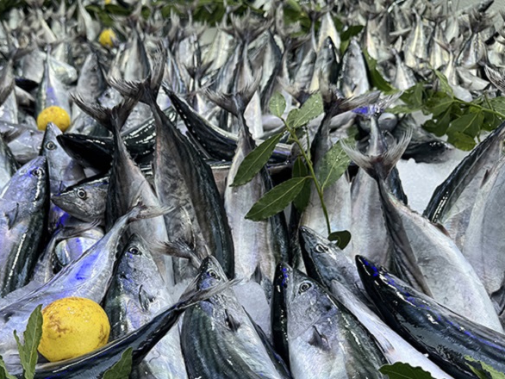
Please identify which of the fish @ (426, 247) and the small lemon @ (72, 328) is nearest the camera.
The small lemon is in front.

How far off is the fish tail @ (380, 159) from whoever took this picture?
The fish tail @ (380, 159) sits about 965 mm away.

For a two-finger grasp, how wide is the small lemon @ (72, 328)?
72 mm or so.

